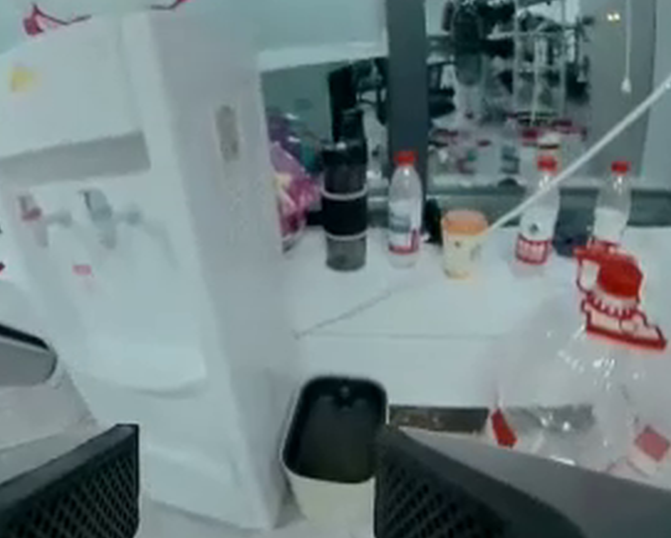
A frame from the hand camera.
The spot at pixel 167,266 appears at a camera distance of 39 cm.
The camera depth at the spot at pixel 186,283 is 36 cm.
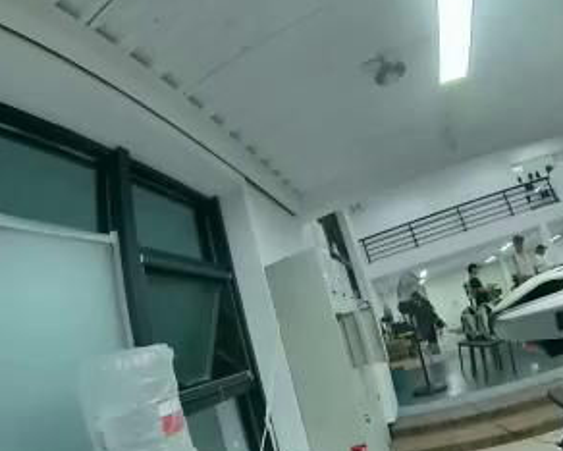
The spot at pixel 490,162 appears at a camera distance of 698 cm.
The camera depth at the spot at pixel 81,263 is 120 cm.
